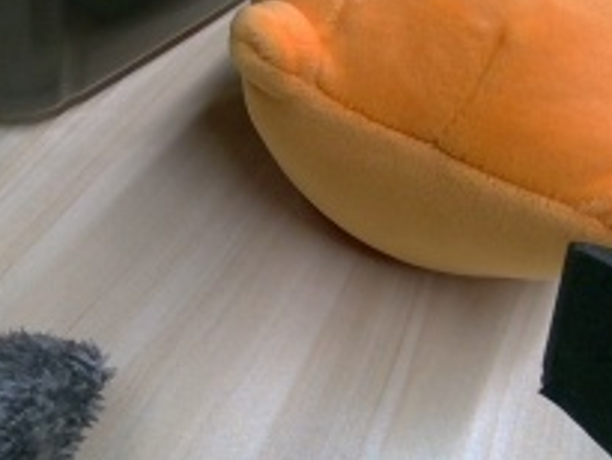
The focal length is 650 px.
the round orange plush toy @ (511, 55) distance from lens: 0.143 m
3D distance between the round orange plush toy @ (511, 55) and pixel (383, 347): 0.085 m
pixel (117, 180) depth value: 0.199 m
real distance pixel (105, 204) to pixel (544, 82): 0.121 m
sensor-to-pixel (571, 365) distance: 0.090 m
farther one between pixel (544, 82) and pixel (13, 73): Pixel (13, 73)
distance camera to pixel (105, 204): 0.191 m
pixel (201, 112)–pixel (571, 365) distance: 0.166 m
